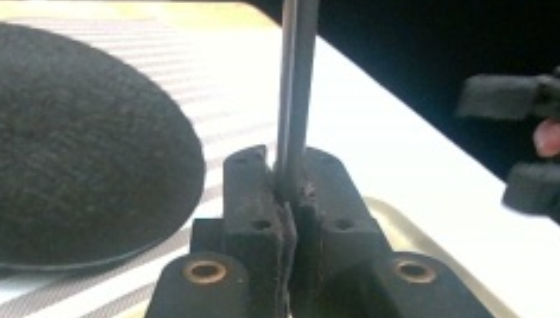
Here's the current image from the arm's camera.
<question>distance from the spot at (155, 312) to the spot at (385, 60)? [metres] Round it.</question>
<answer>roughly 1.26 metres</answer>
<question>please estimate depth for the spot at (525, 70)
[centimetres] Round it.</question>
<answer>roughly 112 centimetres</answer>
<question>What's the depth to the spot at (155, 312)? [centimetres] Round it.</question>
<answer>roughly 6 centimetres</answer>
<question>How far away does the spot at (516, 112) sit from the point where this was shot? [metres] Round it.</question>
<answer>roughly 0.32 metres</answer>
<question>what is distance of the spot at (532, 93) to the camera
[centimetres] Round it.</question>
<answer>roughly 31 centimetres</answer>
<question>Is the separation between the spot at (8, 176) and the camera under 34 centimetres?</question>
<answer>yes</answer>
